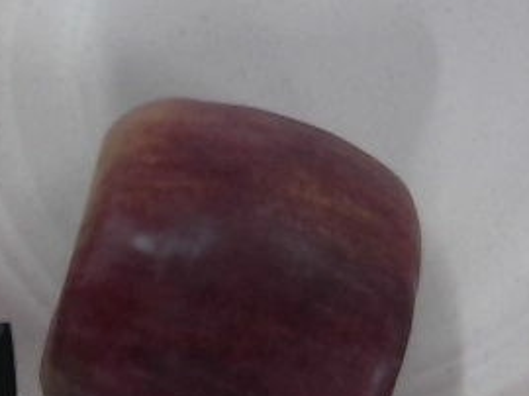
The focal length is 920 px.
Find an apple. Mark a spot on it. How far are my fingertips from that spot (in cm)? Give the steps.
Where the fingertips would meet: at (287, 344), depth ≈ 15.9 cm
Apple: at (230, 332), depth ≈ 14.9 cm
Ahead = object depth - fingertip depth = 14.9 - 15.9 = -1.0 cm
Right of the fingertips ≈ -1.0 cm
Down from the fingertips ≈ -0.4 cm
Straight-line distance = √(ahead² + right² + down²) = √((-1.0)² + (-1.0)² + (-0.4)²) = 1.5 cm
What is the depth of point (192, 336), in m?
0.150
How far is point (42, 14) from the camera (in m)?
0.209
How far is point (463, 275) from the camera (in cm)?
22.8
